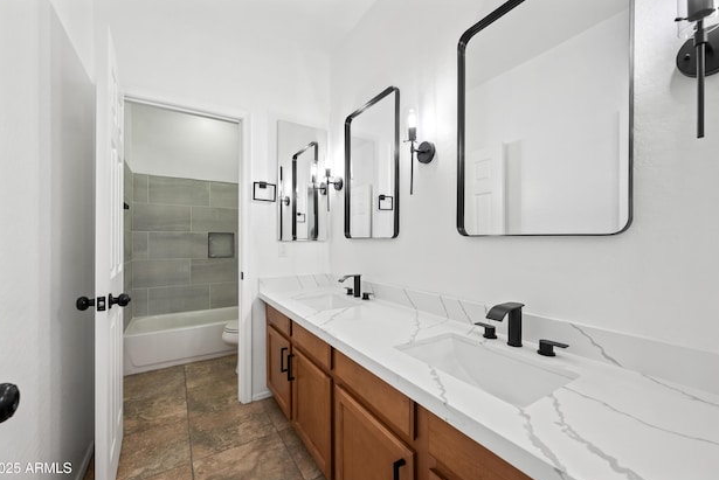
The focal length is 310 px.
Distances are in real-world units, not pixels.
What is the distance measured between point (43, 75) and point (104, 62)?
9.5 inches

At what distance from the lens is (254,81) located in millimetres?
2248

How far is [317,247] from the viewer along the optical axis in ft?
8.08

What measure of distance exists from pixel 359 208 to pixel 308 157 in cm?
68

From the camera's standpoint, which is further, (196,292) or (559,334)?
(196,292)

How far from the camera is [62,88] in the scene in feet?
4.11

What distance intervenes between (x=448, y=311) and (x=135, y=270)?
329cm

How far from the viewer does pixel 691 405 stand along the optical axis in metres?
0.70

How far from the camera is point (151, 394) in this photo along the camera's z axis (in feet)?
7.59

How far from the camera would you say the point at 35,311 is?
40.8 inches

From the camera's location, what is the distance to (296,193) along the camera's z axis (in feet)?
7.85

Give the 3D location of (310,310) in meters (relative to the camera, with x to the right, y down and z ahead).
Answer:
(-0.26, 0.37, 1.64)

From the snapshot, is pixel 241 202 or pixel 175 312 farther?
pixel 175 312

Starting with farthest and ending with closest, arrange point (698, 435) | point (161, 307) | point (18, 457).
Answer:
point (161, 307) > point (18, 457) > point (698, 435)

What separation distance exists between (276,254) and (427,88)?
1483mm

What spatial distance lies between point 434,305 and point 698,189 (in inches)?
38.8

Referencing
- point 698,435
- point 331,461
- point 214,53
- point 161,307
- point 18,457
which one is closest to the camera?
point 698,435

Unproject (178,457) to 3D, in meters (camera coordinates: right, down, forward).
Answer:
(-0.96, 1.15, 1.65)

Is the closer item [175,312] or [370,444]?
[370,444]

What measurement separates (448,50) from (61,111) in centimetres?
167

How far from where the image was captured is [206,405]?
2161 mm

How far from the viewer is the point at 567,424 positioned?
63 centimetres

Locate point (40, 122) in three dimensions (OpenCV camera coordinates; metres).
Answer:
(-1.09, -0.40, 1.07)
